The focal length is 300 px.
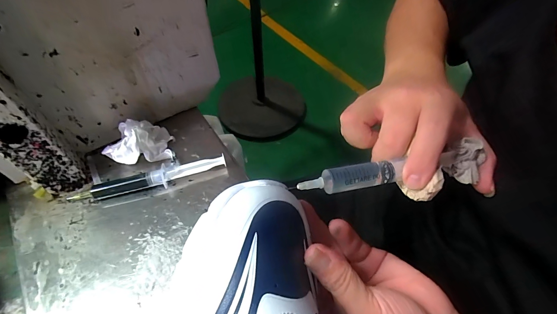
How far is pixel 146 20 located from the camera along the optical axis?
0.299 meters

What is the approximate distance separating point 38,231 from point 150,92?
18.7cm

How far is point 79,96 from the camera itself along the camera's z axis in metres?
0.312

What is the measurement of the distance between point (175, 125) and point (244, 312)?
0.306 m

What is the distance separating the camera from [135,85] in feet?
1.115

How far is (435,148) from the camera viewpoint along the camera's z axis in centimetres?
19.4

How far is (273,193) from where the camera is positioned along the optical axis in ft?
0.583

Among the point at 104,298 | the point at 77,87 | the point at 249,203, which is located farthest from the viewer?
the point at 77,87

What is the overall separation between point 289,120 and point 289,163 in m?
0.201

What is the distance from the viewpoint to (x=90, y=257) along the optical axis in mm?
291

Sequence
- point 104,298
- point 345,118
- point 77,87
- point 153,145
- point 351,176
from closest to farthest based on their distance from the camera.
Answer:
point 351,176, point 345,118, point 104,298, point 77,87, point 153,145

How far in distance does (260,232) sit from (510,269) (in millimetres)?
183

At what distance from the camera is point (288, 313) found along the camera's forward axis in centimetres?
14.6

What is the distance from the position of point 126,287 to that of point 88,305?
3.5cm

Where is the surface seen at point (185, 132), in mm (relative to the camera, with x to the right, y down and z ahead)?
(-122, -33, 390)

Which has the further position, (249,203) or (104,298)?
(104,298)

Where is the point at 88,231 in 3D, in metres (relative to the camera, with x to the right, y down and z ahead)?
(-0.197, 0.077, 0.307)

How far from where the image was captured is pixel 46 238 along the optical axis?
11.88 inches

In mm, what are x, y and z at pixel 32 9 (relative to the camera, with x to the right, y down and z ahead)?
(-200, -120, 241)

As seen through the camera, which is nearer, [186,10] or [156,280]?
[156,280]

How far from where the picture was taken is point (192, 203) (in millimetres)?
329

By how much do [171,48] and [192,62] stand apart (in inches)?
1.30
